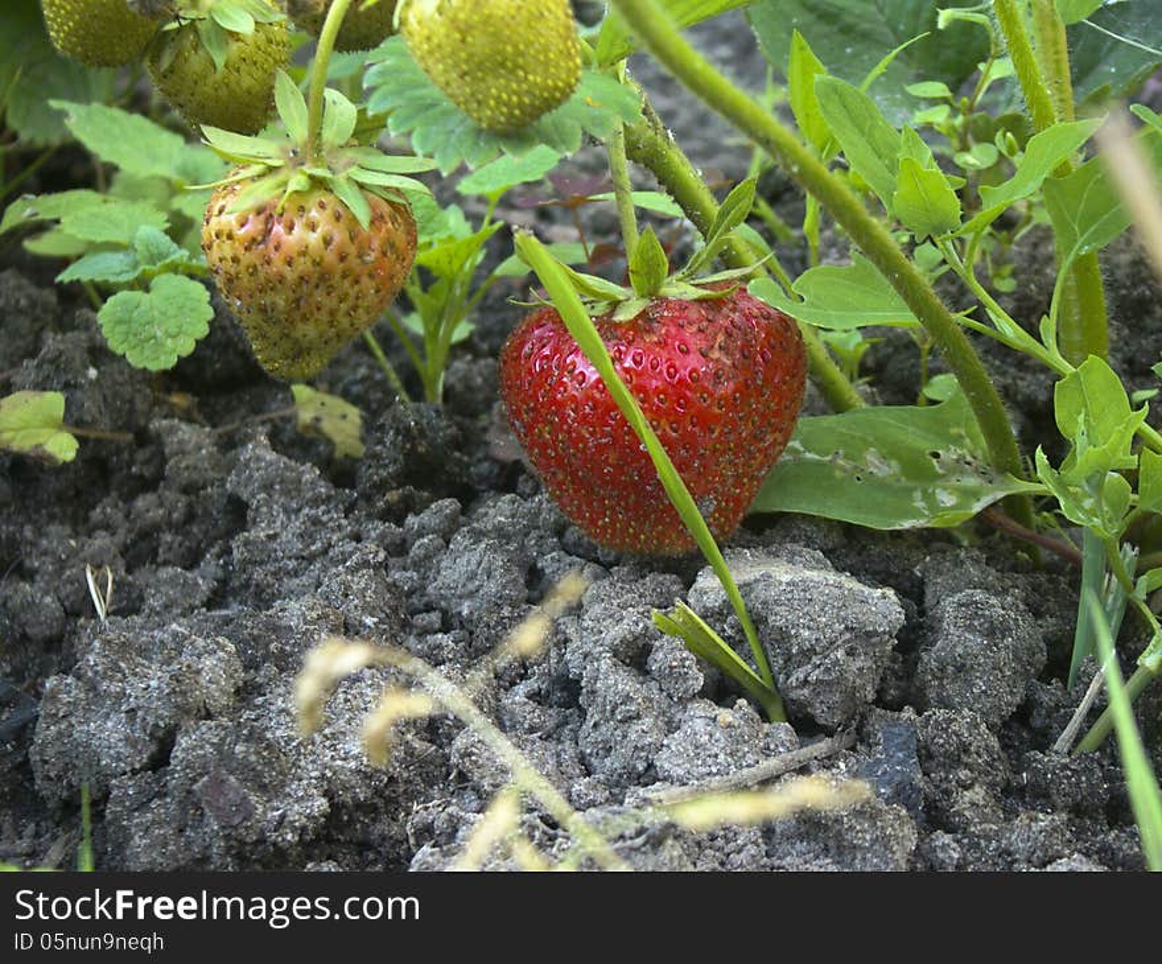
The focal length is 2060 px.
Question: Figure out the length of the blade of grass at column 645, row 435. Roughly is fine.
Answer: The true length of the blade of grass at column 645, row 435, not its pixel size, is 6 centimeters.

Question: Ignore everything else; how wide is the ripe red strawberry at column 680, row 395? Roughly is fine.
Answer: From the image, the width of the ripe red strawberry at column 680, row 395 is estimated at 3 centimeters.

